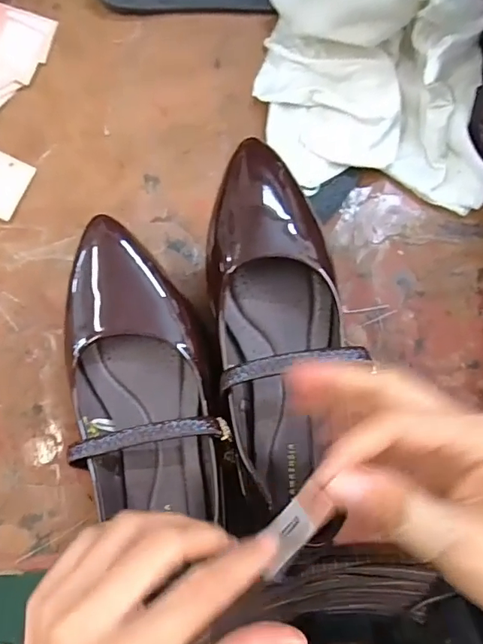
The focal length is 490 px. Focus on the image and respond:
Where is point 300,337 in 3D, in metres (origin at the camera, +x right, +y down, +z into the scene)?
(0.040, 0.013, 0.332)

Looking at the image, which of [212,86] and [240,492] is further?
[212,86]

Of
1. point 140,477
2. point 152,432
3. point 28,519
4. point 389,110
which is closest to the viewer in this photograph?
point 152,432

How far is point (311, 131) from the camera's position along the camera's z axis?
0.42 meters

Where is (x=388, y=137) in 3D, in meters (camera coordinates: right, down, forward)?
(0.120, -0.147, 0.423)

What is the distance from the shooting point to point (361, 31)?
394 mm

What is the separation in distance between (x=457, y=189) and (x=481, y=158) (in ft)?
0.09

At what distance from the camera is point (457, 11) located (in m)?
0.38

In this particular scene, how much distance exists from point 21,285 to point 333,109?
0.29 meters

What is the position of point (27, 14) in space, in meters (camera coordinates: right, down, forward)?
(-0.180, -0.253, 0.434)

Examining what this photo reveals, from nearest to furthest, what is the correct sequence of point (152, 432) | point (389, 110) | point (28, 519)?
point (152, 432)
point (28, 519)
point (389, 110)

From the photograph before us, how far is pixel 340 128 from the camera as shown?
42.5 cm

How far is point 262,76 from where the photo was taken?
1.443 ft

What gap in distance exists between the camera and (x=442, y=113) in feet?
1.38

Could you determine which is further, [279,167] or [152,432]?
[279,167]

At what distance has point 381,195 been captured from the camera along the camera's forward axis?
0.44 m

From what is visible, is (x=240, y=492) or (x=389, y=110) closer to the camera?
(x=240, y=492)

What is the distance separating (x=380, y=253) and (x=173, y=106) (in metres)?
0.22

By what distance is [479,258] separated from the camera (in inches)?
17.15

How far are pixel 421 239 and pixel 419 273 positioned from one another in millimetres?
31

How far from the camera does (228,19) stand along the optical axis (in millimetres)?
448

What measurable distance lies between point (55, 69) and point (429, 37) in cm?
29.8

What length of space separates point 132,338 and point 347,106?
0.26 meters
